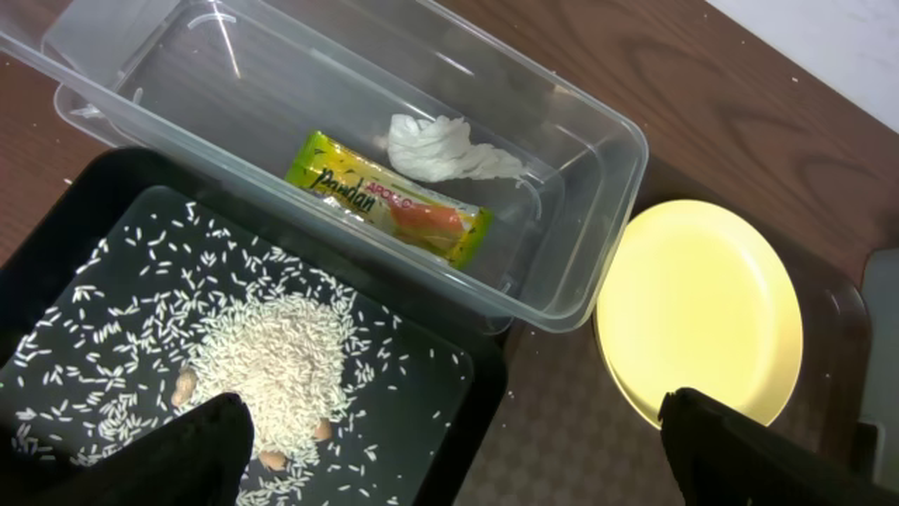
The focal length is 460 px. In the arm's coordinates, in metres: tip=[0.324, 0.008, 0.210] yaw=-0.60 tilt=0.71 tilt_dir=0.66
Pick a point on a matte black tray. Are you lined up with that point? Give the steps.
Matte black tray: at (129, 194)
Spot straight below the gripper: (366, 371)
Offset right in the picture ≈ -0.152 m
Offset up in the picture ≈ 0.105 m
Picture right, in the arm's axes = (cos(yaw), sin(yaw)) = (cos(-0.60), sin(-0.60)) = (0.825, -0.565)
Picture up, in the arm's axes = (-sin(yaw), cos(yaw)) = (0.565, 0.825)
Move = offset right · picture right + offset up · picture up = -0.152 · (0.825, -0.565) + 0.105 · (0.565, 0.825) = (-0.066, 0.173) m
Target = tip + move = (0.324, 0.008) + (-0.066, 0.173) = (0.258, 0.181) m
Distance to move = √((-0.066)² + 0.173²) = 0.185 m
Lined up (within 0.02 m)? 0.185 ≥ 0.02, so no
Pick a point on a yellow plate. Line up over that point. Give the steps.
Yellow plate: at (697, 308)
Spot straight below the gripper: (366, 371)
Offset right in the picture ≈ 0.260 m
Offset up in the picture ≈ 0.049 m
Picture right, in the arm's axes = (cos(yaw), sin(yaw)) = (cos(-0.60), sin(-0.60)) = (0.825, -0.565)
Picture up, in the arm's axes = (-sin(yaw), cos(yaw)) = (0.565, 0.825)
Move = offset right · picture right + offset up · picture up = 0.260 · (0.825, -0.565) + 0.049 · (0.565, 0.825) = (0.242, -0.106) m
Target = tip + move = (0.324, 0.008) + (0.242, -0.106) = (0.566, -0.098) m
Distance to move = √(0.242² + (-0.106)²) = 0.264 m
Lined up before moving (within 0.02 m)? 0.264 ≥ 0.02, so no
